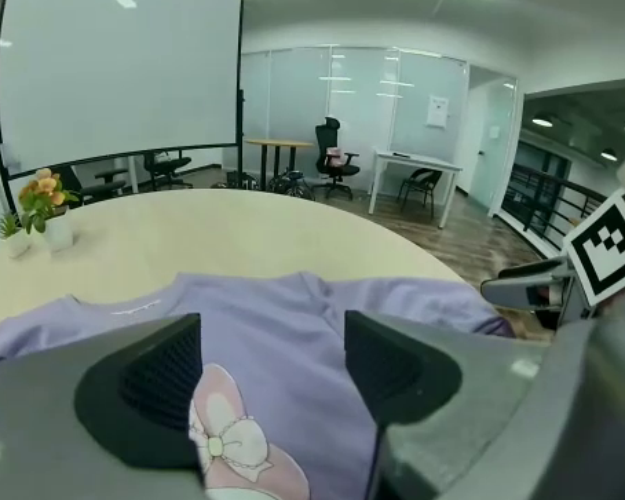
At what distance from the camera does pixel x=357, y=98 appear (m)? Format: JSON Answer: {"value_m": 2.79}
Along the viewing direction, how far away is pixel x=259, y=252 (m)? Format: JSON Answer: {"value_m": 0.33}
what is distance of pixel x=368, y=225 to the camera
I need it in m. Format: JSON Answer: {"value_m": 0.48}
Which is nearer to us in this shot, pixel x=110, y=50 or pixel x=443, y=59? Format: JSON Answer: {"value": "pixel x=110, y=50"}
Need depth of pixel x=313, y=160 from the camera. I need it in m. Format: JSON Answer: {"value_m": 3.46}
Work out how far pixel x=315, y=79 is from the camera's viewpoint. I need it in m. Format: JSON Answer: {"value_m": 2.74}
